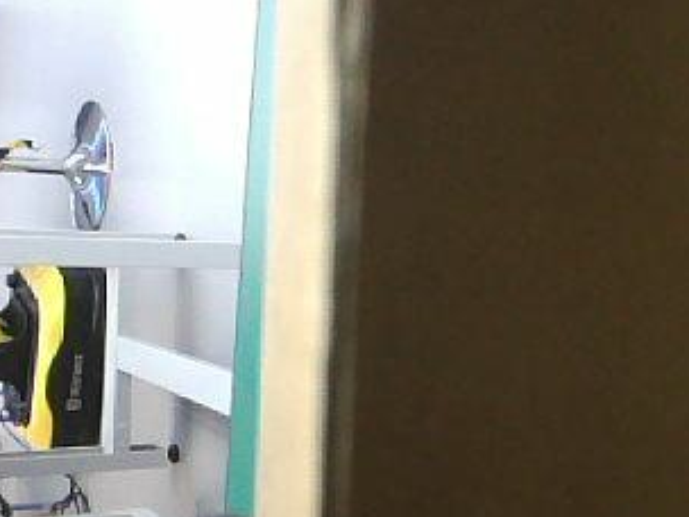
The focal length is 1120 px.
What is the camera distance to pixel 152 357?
2336mm

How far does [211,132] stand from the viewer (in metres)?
2.336

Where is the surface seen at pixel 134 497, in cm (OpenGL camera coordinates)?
(-51.7, -59.2, -271.9)

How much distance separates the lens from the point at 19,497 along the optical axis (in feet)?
10.150

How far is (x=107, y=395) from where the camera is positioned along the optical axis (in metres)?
2.605

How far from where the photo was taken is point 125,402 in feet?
8.585

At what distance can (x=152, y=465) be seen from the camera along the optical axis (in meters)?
2.572

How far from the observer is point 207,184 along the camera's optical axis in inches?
92.60

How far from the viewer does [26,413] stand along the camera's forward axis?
275.8 cm

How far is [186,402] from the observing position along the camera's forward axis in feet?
8.165
